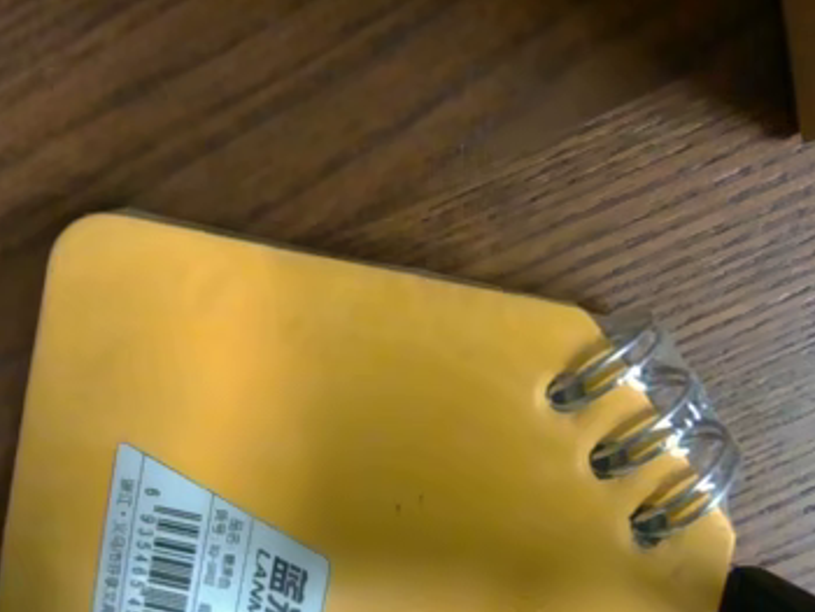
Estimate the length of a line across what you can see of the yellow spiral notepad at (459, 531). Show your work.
Actual size ≈ 8.3 cm
Edges: (12, 480), (729, 563)
Apparent size = √((729 - 12)² + (563 - 480)²) = 722 px
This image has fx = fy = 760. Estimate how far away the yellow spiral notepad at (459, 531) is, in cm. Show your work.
Distance = focal length · actual size / apparent size = 760 · 8.3 / 722 = 8.7 cm
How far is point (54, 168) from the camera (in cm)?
9.5
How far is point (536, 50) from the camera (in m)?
0.091
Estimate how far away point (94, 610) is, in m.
0.086
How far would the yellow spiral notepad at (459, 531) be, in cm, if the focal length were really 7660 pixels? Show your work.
Distance = focal length · actual size / apparent size = 7660 · 8.3 / 722 = 88.1 cm
